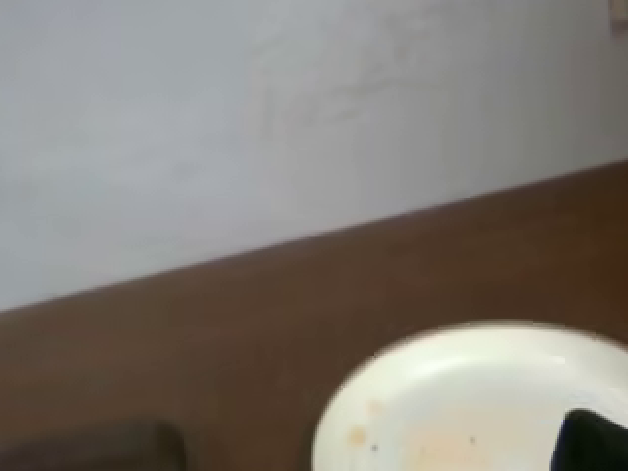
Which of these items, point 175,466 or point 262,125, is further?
point 262,125

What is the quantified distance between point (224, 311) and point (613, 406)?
30.8cm

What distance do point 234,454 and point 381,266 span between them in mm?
231

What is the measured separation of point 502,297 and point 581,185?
0.657 feet

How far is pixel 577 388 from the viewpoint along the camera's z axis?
0.376m

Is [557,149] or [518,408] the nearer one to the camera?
[518,408]

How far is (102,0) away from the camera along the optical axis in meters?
0.545

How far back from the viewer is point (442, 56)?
0.599 meters

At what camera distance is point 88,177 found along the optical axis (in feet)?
2.002

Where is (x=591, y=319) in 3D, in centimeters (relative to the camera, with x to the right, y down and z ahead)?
(18.2, 5.5, 45.1)

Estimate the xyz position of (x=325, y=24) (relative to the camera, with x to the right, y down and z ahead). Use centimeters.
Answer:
(1.0, -19.1, 57.6)

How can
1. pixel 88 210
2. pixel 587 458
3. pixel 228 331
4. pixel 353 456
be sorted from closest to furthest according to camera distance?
pixel 587 458 → pixel 353 456 → pixel 228 331 → pixel 88 210

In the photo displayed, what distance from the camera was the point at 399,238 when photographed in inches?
24.15

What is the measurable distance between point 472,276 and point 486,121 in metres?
0.178

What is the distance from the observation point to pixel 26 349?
57.7 cm

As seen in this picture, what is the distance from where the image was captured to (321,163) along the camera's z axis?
24.81 inches

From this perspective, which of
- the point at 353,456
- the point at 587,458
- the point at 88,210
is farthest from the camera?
the point at 88,210

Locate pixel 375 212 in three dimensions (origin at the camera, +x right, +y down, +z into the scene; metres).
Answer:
(0.060, -0.024, 0.658)

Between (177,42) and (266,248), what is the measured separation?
8.76 inches

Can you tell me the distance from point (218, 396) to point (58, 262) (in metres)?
0.287

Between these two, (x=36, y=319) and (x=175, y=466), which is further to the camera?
(x=36, y=319)

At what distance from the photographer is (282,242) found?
660mm

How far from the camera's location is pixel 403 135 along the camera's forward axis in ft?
2.058
